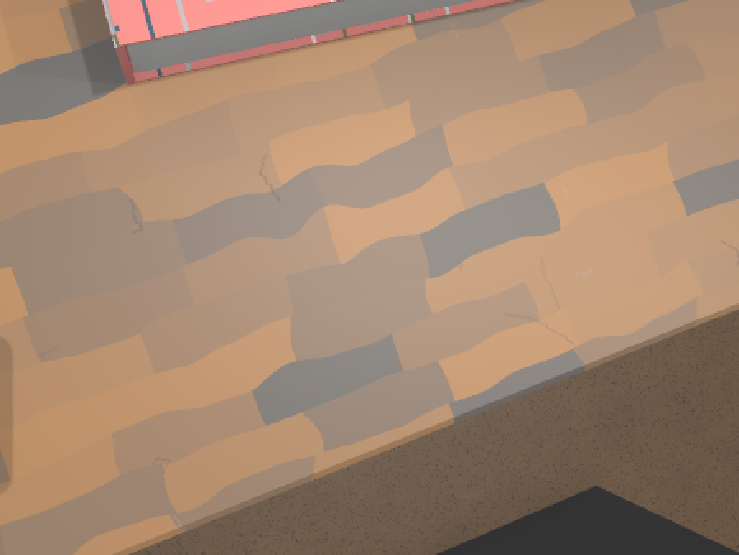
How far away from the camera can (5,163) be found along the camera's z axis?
0.183 metres

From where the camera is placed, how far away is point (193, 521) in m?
0.190

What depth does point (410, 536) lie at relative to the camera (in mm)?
884

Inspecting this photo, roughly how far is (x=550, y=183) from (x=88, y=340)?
0.124 metres

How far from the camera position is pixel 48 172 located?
0.185 m

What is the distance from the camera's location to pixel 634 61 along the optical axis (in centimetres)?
21.7

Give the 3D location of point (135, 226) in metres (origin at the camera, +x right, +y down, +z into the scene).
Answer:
(-0.056, -0.012, 0.189)

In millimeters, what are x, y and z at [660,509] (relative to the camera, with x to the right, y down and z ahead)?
(343, 274, 948)

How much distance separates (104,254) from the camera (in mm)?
187

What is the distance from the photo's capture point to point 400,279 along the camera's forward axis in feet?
0.663

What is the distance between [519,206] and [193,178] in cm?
8.4

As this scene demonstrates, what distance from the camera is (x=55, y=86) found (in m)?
0.186

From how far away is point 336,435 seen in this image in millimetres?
198

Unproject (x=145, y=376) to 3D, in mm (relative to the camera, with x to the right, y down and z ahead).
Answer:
(-54, 24, 188)

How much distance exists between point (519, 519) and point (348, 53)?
802 millimetres

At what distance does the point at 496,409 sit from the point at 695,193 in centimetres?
71.3
